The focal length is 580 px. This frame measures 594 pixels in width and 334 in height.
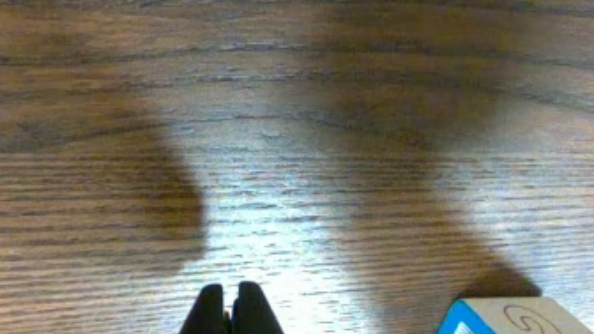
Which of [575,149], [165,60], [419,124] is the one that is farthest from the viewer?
[575,149]

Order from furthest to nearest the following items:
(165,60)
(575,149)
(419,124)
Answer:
(575,149)
(419,124)
(165,60)

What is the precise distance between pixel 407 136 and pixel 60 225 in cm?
6.4

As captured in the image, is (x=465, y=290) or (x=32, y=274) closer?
(x=32, y=274)

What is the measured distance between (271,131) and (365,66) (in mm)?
20

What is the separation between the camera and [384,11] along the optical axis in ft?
0.316

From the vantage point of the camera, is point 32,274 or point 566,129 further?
point 566,129

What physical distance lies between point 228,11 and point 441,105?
4.7 cm

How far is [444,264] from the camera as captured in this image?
0.134 m

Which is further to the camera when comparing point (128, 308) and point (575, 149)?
point (575, 149)

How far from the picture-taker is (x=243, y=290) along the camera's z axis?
0.089 metres

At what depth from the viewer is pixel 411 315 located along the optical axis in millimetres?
138

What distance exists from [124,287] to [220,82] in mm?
41

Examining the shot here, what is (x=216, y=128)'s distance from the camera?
3.69 inches

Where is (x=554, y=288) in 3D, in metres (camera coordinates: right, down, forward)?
(0.065, 0.031, 0.157)

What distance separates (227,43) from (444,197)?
0.061 m

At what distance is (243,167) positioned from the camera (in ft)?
0.326

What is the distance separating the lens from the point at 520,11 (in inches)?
4.28

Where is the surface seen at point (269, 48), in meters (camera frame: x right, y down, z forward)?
(-0.005, -0.019, 0.091)

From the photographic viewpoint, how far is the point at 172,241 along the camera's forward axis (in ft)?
0.331

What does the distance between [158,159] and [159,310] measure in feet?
0.104

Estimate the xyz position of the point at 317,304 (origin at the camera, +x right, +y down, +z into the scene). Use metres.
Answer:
(0.004, 0.028, 0.124)

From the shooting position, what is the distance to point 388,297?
132 mm
